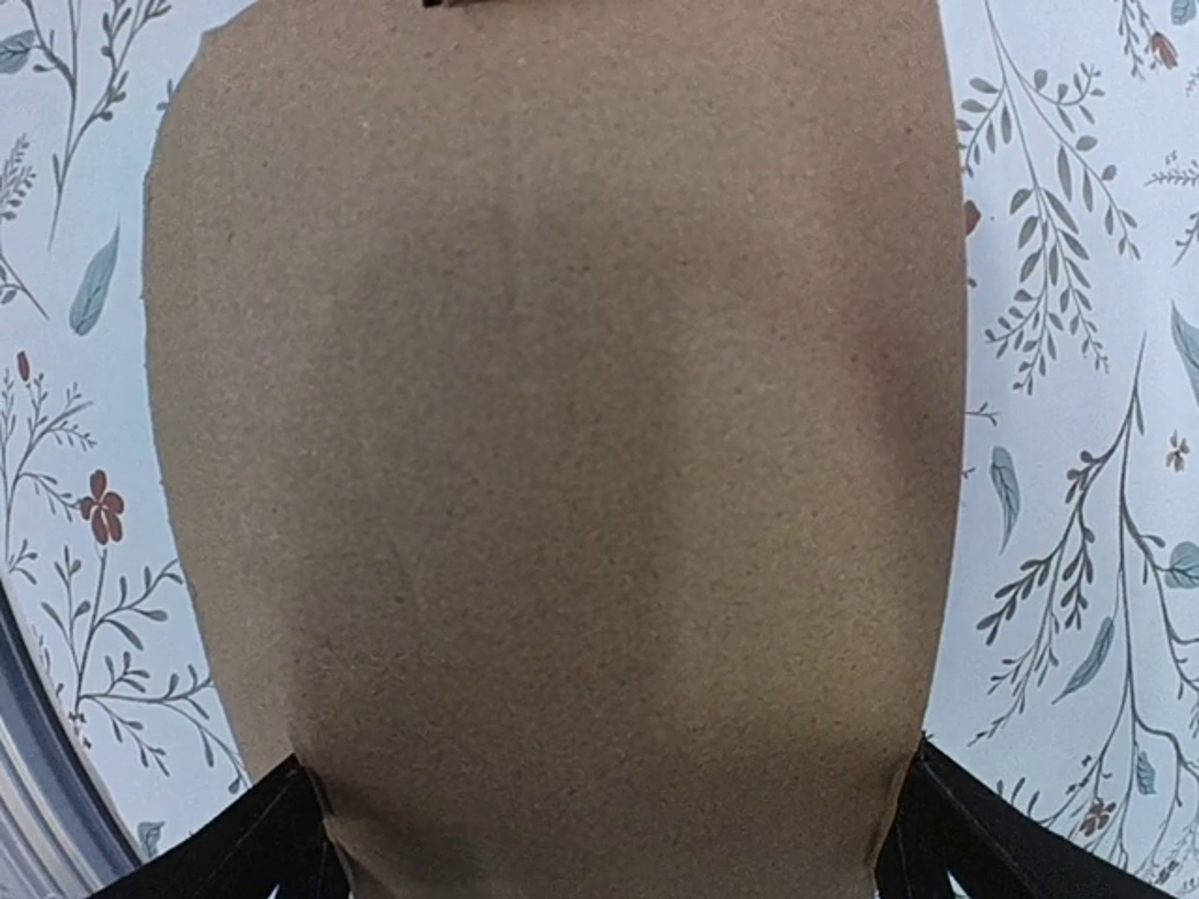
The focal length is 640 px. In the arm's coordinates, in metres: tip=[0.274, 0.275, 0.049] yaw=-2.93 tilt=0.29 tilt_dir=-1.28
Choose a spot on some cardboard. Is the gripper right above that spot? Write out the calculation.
Cardboard: pixel (555, 304)
Going straight down, the gripper lands at: (610, 775)
Error right in the image ≈ -0.004 m
Error up in the image ≈ 0.070 m
Image right, in the arm's axes = (cos(yaw), sin(yaw)) = (cos(-2.93), sin(-2.93)) = (-0.978, -0.210)
Image up, in the arm's axes = (-sin(yaw), cos(yaw)) = (0.210, -0.978)
Move = error right × image right + error up × image up = -0.004 × (-0.978, -0.210) + 0.070 × (0.210, -0.978) = (0.019, -0.068) m
New position = tip + move = (0.274, 0.275) + (0.019, -0.068) = (0.293, 0.207) m
Length of the move = √(0.019² + (-0.068)²) = 0.071 m
Lined up (within 0.02 m)? 0.071 ≥ 0.02, so no
